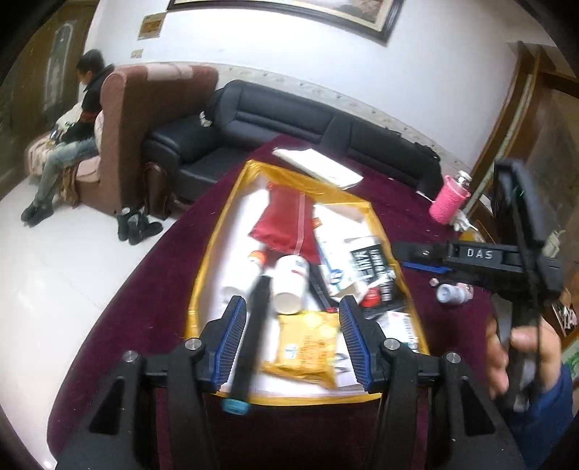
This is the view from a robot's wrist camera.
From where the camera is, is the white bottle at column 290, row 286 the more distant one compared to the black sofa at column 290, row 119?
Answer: no
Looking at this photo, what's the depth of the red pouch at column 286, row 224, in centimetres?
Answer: 25.1 cm
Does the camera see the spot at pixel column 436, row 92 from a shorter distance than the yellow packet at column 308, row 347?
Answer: no
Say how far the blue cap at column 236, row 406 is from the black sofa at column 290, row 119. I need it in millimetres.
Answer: 1505 mm
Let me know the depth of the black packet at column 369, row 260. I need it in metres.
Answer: 0.247 m
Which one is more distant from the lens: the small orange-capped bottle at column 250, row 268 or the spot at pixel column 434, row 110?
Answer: the spot at pixel column 434, row 110
